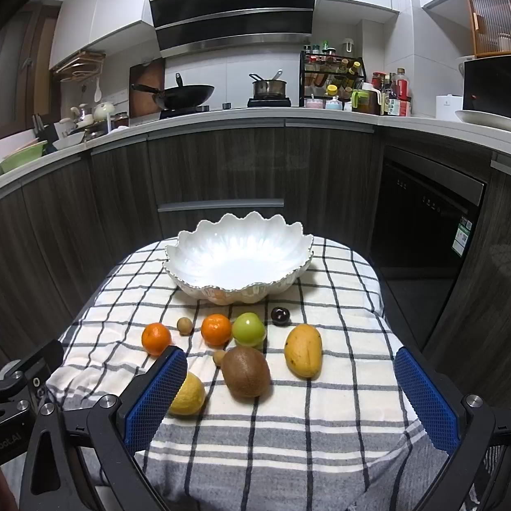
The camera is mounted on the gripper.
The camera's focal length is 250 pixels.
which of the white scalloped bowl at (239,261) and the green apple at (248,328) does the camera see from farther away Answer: white scalloped bowl
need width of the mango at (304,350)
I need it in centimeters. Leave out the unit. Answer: 5
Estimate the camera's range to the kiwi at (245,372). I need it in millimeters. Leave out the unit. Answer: 262
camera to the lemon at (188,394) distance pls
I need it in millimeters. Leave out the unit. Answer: 233
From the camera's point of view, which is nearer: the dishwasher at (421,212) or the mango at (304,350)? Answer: mango
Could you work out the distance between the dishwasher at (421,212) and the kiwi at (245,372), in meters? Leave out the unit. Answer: 0.65
